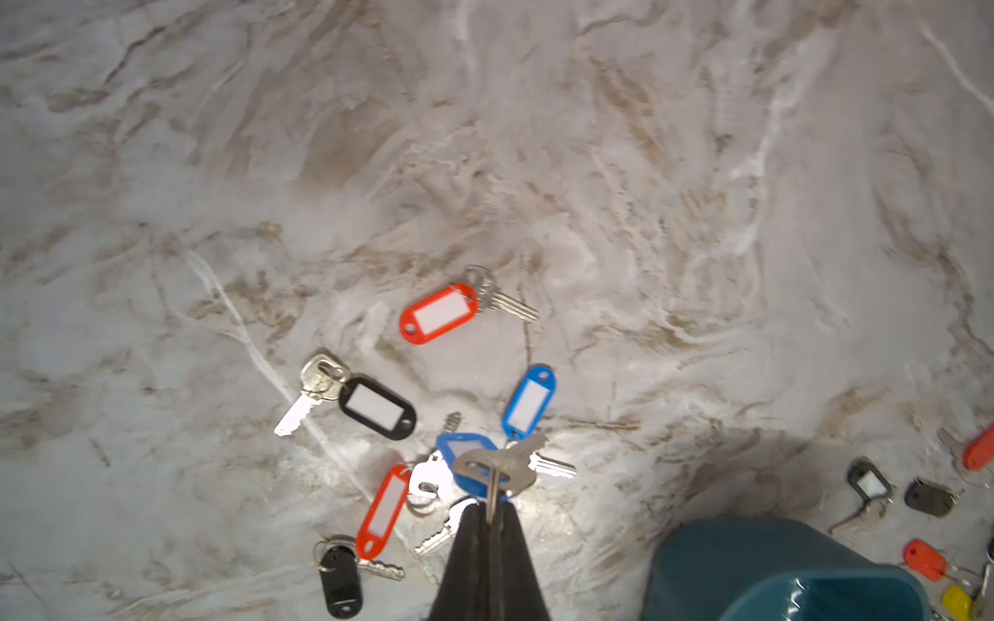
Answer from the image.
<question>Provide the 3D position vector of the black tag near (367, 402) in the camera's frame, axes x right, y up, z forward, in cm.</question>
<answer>(-7.2, -4.4, 20.4)</answer>
